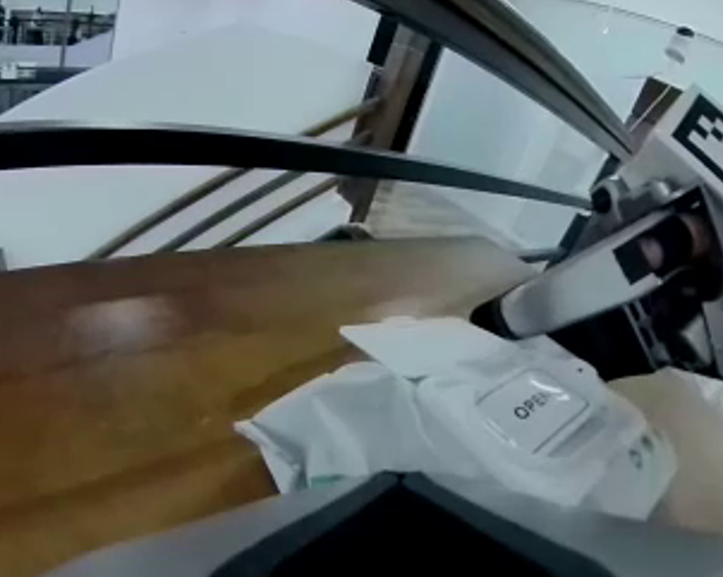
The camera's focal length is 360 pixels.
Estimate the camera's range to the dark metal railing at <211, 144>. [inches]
Approx. 11.7 in

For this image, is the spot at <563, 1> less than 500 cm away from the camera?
Yep

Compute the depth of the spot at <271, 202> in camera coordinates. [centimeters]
Approx. 201.0 cm

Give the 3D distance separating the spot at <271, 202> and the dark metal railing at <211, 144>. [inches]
Approx. 70.6 in

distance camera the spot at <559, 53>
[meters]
Approx. 0.450 m

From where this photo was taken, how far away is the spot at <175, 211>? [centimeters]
Approx. 170.0 cm

